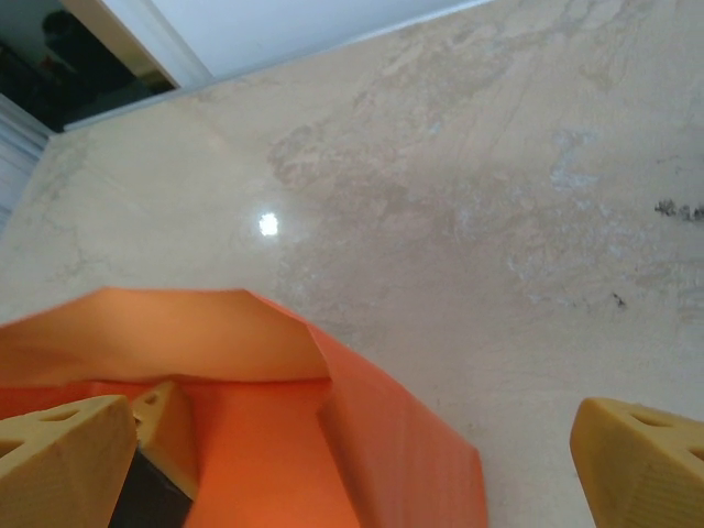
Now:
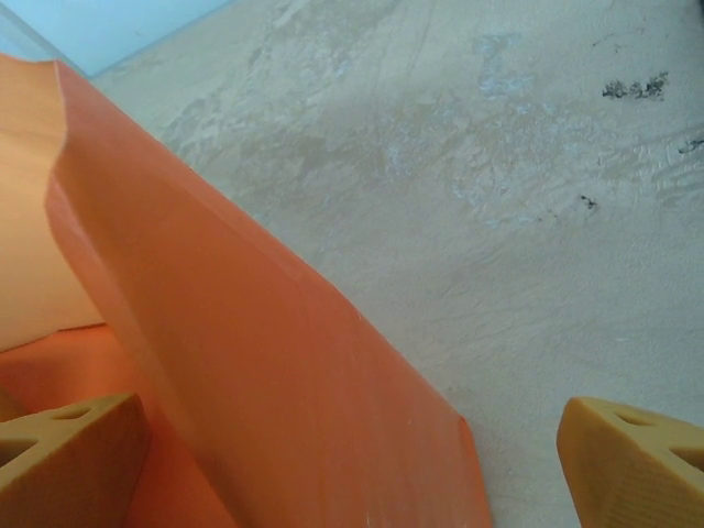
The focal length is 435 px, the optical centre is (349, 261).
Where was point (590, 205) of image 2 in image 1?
[619, 303]
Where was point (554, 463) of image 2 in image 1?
[540, 503]
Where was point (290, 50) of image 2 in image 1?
[393, 100]
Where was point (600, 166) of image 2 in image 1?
[636, 272]
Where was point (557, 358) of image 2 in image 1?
[561, 422]
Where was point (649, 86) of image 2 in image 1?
[697, 211]
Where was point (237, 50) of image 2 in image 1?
[346, 88]
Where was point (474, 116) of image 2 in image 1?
[540, 201]
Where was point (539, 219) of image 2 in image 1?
[574, 305]
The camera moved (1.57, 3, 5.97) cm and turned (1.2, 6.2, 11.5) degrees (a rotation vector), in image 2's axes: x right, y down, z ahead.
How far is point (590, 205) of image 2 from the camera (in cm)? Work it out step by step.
In image 1: (619, 303)
Lens distortion: small
Corrected for the turn = (619, 303) rotated by (-1.2, -6.2, -11.5) degrees = (562, 262)
Disparity in y = 262 - 205 = 57 px
Pixels from centre = 262 - 261 = 1 px
Depth = (focal length * move down - pixels from centre * move ahead) / disparity = (435 * 3 - 1 * 5.97) / 57 = (1305 - 5.97) / 57 = 1299.03 / 57 = 22.8 cm
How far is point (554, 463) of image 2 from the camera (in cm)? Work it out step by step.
In image 1: (540, 503)
Lens distortion: small
Corrected for the turn = (540, 503) rotated by (-1.2, -6.2, -11.5) degrees = (531, 467)
Disparity in x = 531 - 554 = -23 px
Pixels from centre = 531 - 349 = 182 px
Depth = (focal length * move right - pixels from centre * move ahead) / disparity = (435 * 1.57 - 182 * 5.97) / (-23) = (682.95 - 1086.54) / (-23) = -403.59 / (-23) = 17.5 cm
